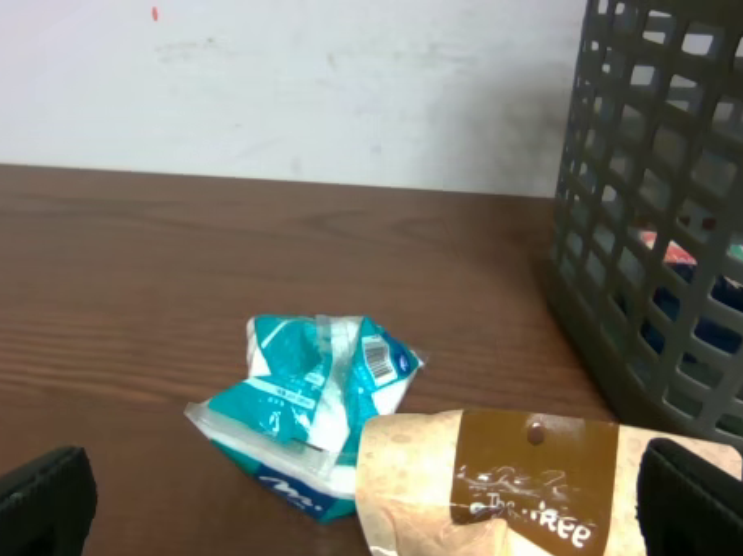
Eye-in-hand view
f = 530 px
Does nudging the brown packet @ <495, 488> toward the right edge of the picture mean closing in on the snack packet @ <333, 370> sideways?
no
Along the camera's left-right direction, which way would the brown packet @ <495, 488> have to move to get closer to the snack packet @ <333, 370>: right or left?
left
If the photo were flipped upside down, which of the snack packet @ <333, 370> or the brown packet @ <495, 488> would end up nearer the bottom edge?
the snack packet
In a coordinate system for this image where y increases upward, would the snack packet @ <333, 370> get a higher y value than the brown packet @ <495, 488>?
yes
